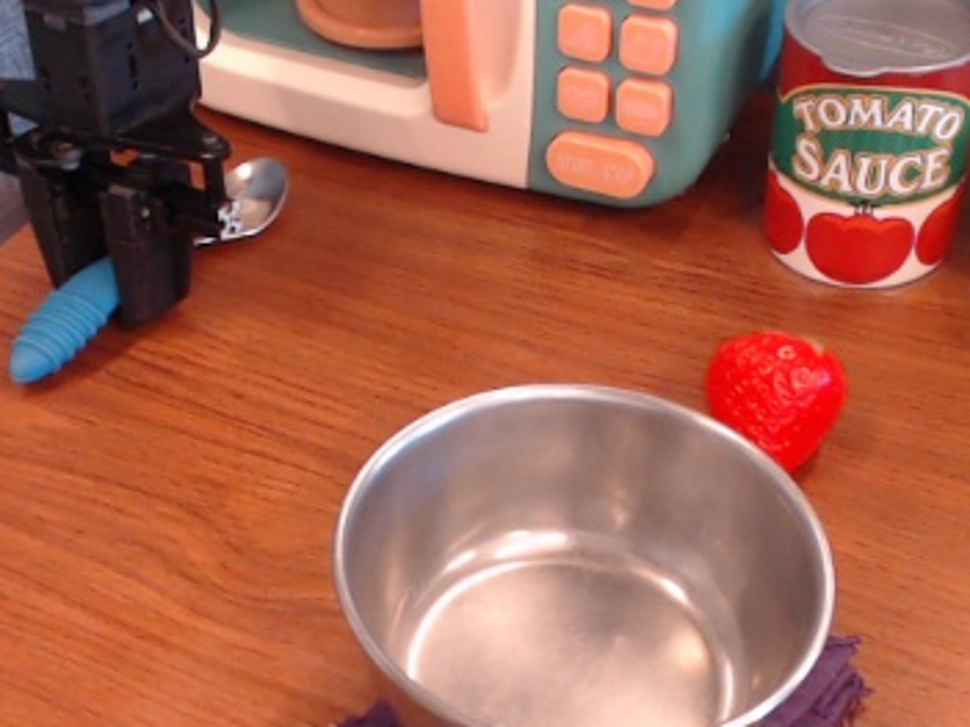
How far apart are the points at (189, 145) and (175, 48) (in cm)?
4.1
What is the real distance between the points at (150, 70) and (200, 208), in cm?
4.7
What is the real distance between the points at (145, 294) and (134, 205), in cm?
3.2
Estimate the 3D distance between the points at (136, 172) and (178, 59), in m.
0.040
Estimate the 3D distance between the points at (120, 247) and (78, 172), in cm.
3.0
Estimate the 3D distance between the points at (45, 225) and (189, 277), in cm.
4.8
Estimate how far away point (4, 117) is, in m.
0.549
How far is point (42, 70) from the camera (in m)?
0.512
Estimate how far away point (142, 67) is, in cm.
51.6
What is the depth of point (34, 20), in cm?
50.2
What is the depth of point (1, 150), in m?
0.551
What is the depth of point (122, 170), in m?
0.535
